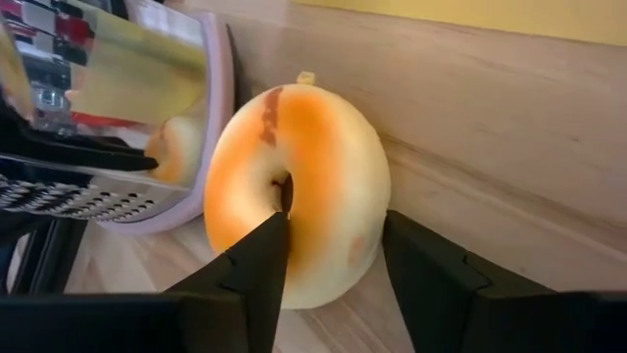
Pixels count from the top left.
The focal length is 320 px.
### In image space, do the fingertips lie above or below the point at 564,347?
above

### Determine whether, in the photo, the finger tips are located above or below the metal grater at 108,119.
below

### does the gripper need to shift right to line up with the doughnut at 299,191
no

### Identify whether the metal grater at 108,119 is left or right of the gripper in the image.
left

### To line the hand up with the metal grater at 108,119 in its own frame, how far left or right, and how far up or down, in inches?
4.0 inches to the left and 1.1 inches up

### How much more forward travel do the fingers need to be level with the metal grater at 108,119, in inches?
1.7 inches

